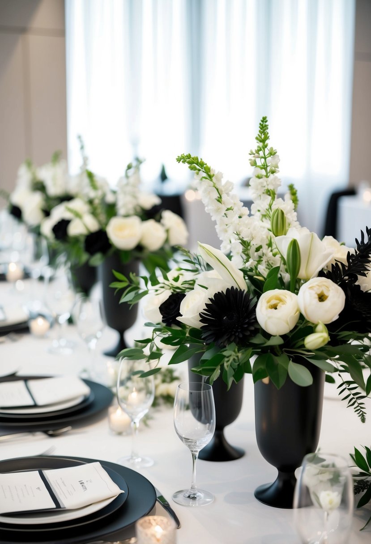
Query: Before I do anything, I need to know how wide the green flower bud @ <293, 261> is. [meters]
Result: 0.02 metres
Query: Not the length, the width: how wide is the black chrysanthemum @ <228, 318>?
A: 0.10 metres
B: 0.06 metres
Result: A
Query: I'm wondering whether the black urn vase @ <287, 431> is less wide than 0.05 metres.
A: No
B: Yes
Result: A
